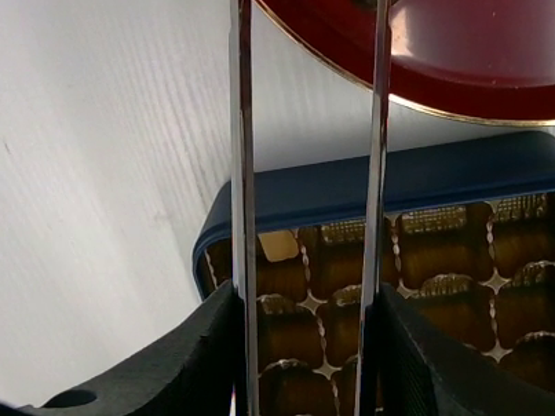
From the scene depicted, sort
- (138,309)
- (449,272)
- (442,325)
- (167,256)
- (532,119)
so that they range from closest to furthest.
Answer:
(532,119)
(449,272)
(442,325)
(167,256)
(138,309)

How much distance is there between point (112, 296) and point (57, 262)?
0.04 metres

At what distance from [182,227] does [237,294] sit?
0.17 m

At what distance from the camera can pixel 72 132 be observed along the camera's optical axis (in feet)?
0.93

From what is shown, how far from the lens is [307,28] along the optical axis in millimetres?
228

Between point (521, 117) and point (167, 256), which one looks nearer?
point (521, 117)

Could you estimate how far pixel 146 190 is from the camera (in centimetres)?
29.3

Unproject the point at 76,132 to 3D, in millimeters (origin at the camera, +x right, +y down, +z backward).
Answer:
(-101, -38, -282)

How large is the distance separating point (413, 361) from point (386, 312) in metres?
0.03

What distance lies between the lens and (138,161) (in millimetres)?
286

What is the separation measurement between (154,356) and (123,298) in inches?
9.70

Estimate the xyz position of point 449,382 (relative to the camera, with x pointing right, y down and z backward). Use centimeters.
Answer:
(2.6, 2.6, -7.8)

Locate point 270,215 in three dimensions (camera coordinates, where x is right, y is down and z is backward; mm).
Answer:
(-3, 3, -234)

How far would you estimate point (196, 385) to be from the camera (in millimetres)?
85

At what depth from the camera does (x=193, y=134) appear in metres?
0.28

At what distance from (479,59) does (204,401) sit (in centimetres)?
20.8

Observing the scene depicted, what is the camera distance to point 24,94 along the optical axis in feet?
0.90

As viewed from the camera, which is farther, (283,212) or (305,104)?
(305,104)

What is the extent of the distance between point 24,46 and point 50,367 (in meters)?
0.21

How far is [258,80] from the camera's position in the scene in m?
0.26

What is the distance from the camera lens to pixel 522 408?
0.06 meters

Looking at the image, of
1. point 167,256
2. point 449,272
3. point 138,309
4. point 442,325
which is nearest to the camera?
point 449,272

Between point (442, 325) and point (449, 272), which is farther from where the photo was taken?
point (442, 325)
